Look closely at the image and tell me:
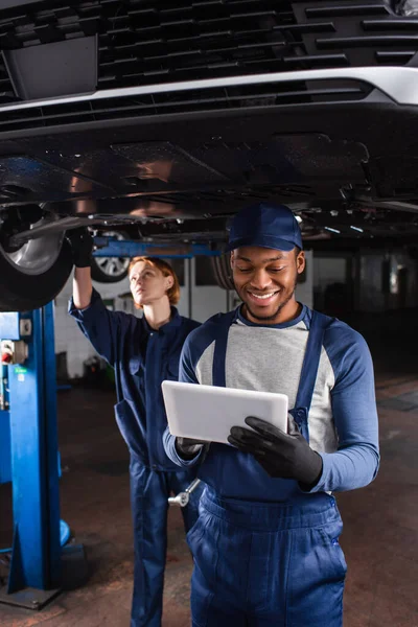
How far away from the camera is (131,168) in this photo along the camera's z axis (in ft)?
3.93

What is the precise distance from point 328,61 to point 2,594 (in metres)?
2.59

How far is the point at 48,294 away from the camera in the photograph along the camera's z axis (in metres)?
2.17

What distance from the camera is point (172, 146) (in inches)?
41.3

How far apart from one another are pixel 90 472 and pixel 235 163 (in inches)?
137

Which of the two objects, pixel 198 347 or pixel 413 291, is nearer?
pixel 198 347

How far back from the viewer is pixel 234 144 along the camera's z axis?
1.03 m

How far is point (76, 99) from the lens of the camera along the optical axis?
994mm

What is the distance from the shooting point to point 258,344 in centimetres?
138

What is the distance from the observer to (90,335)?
231 cm

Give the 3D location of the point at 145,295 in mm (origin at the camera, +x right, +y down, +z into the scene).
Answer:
(-263, -76, 2297)

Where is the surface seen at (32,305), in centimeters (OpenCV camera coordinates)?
(-67, -3, 211)

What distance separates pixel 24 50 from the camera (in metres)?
1.04

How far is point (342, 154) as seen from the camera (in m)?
1.07

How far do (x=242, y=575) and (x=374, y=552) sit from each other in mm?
1924

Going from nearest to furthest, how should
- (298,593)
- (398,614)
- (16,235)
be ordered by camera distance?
(298,593) < (16,235) < (398,614)

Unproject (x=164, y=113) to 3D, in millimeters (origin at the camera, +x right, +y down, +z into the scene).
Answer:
(-77, -347, 959)

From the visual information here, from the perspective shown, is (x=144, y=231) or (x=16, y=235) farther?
(x=144, y=231)

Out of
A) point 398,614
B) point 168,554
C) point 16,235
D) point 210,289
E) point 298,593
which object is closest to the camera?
point 298,593

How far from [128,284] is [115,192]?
21.8ft

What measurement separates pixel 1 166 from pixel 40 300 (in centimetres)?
97

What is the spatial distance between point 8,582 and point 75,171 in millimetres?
2109

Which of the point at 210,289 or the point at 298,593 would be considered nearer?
the point at 298,593
